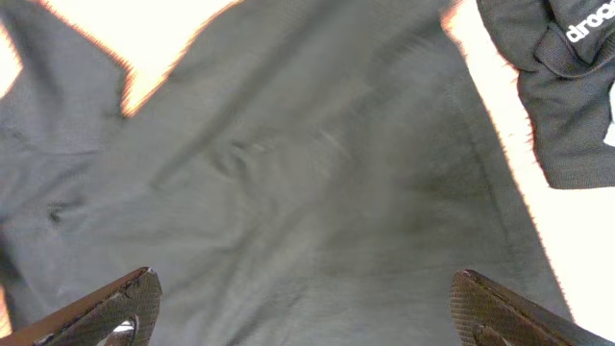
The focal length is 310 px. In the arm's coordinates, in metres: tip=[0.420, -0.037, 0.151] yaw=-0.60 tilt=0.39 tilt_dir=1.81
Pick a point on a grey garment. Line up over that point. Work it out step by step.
Grey garment: pixel (300, 183)
Where the gripper would land: (365, 184)
Error right in the picture ≈ -0.054 m
Error up in the picture ≈ -0.003 m
Picture right, in the arm's axes = (cos(yaw), sin(yaw)) = (cos(-0.60), sin(-0.60)) = (0.825, -0.565)
Picture up, in the arm's axes = (-sin(yaw), cos(yaw)) = (0.565, 0.825)
Move = error right · picture right + error up · picture up = -0.054 · (0.825, -0.565) + (-0.003) · (0.565, 0.825) = (-0.046, 0.028) m
Goal = tip + move = (0.420, -0.037) + (-0.046, 0.028) = (0.374, -0.009) m
Length of the move = √((-0.046)² + 0.028²) = 0.054 m
Lined up before moving (within 0.02 m)? 0.054 ≥ 0.02, so no
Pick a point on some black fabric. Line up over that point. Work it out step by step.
Black fabric: pixel (567, 72)
Where the gripper would land: (365, 184)
Error right in the picture ≈ 0.116 m
Error up in the picture ≈ 0.078 m
Picture right, in the arm's axes = (cos(yaw), sin(yaw)) = (cos(-0.60), sin(-0.60)) = (0.825, -0.565)
Picture up, in the arm's axes = (-sin(yaw), cos(yaw)) = (0.565, 0.825)
Move = error right · picture right + error up · picture up = 0.116 · (0.825, -0.565) + 0.078 · (0.565, 0.825) = (0.140, -0.001) m
Goal = tip + move = (0.420, -0.037) + (0.140, -0.001) = (0.560, -0.038) m
Length of the move = √(0.140² + (-0.001)²) = 0.140 m
Lined up before moving (within 0.02 m)? 0.140 ≥ 0.02, so no
